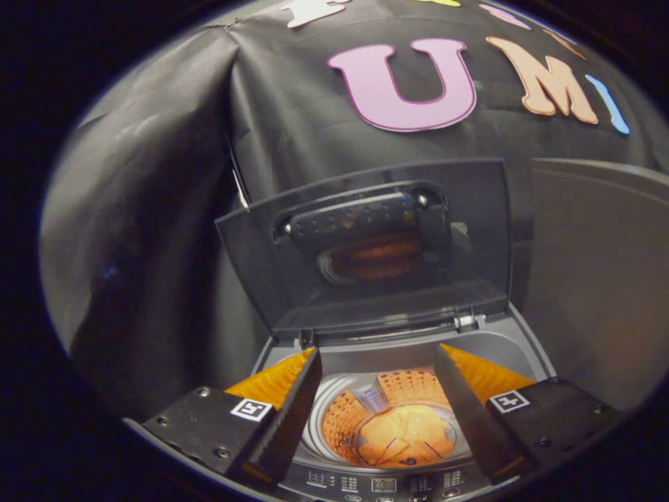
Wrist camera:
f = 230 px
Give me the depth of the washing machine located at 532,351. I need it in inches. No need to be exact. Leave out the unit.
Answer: 6
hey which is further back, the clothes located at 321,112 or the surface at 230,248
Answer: Not in this picture
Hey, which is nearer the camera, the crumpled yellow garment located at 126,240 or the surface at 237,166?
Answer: No crumpled yellow garment in view
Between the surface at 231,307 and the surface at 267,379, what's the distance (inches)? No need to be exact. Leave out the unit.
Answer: 14
